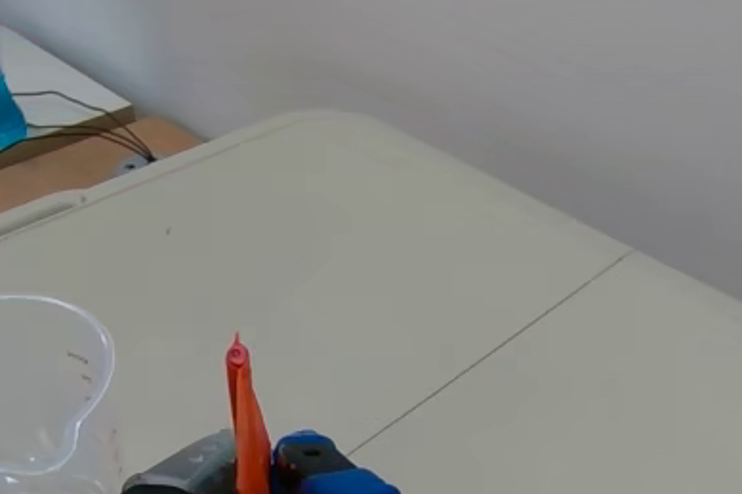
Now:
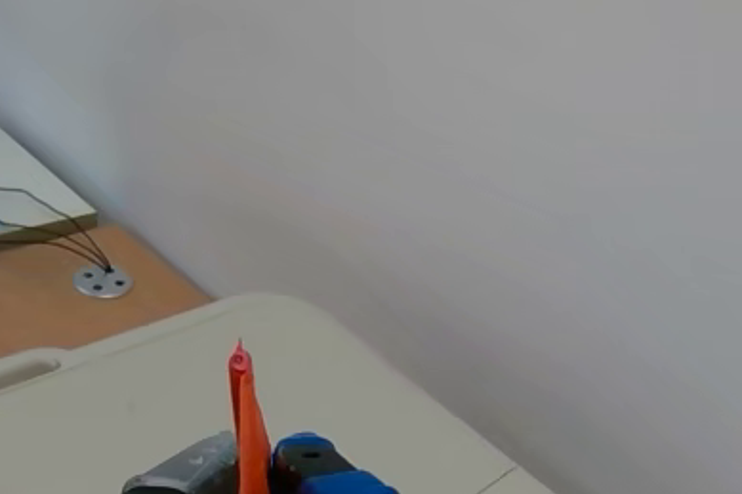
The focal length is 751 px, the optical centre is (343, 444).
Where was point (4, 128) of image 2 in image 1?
[30, 38]
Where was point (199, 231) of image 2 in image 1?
[239, 98]
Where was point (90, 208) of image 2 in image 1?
[125, 102]
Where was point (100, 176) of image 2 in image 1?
[130, 64]
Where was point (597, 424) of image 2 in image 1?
[720, 214]
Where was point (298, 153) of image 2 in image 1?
out of view
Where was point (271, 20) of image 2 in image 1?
out of view
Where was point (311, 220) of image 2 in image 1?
[357, 47]
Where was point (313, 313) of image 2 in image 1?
[366, 125]
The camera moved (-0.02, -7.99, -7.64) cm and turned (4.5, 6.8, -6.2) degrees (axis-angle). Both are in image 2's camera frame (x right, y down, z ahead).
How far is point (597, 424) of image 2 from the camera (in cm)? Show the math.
Match in image 1: (720, 214)
Lens distortion: small
Corrected for the turn = (720, 214) rotated by (-4.5, -6.8, 6.2) degrees = (626, 321)
Shift in y = 321 - 424 = -103 px
Pixels from centre = 321 - 444 = -123 px
Depth = (focal length * move down - pixels from centre * move ahead) / shift = (751 * (-7.99) - (-123) * (-7.64)) / (-103) = (-6000.49 - 939.72) / (-103) = -6940.21 / (-103) = 67.4 cm
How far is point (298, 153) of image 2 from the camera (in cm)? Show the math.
Match in image 1: out of view, so can't triangulate
Estimated depth: about 78.5 cm
